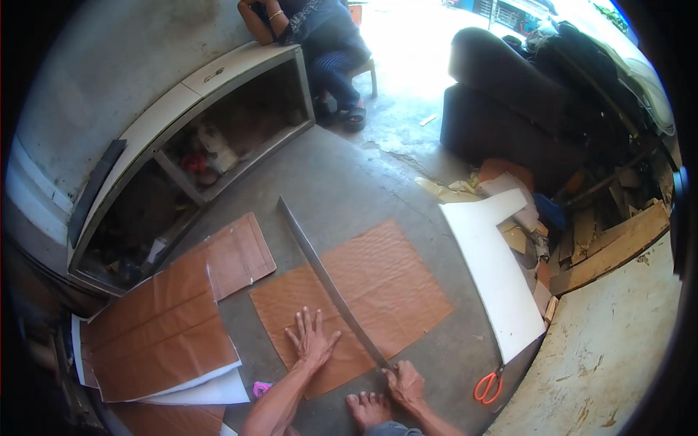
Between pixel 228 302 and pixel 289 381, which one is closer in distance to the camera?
pixel 289 381

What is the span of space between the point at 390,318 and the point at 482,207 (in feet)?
1.740

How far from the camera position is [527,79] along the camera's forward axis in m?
0.439

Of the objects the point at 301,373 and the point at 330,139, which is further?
the point at 330,139

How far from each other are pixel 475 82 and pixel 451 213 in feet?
1.684

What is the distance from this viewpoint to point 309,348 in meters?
0.495

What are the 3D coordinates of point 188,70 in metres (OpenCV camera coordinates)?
(-0.682, -0.661, 0.609)

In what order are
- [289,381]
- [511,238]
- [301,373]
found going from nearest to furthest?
[289,381] → [301,373] → [511,238]

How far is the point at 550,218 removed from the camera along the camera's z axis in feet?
2.277

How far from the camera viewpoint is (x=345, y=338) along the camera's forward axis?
556 mm

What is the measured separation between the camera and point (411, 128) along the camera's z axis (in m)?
1.126

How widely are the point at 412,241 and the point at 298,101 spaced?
2.417ft

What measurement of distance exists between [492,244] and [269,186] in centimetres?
83.9

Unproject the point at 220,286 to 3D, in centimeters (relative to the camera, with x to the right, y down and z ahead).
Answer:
(-40.1, 20.2, 61.0)

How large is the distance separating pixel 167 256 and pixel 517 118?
1.471 meters

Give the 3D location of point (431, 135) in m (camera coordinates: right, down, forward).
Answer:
(0.472, -0.483, 1.104)

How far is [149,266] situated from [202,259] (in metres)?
0.282

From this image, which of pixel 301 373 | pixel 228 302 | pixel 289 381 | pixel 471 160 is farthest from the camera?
pixel 471 160

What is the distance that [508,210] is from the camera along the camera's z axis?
2.342 ft

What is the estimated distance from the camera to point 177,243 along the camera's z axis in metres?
0.694

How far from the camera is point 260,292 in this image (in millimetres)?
626

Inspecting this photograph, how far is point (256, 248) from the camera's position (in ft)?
2.232

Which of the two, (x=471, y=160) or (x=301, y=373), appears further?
(x=471, y=160)
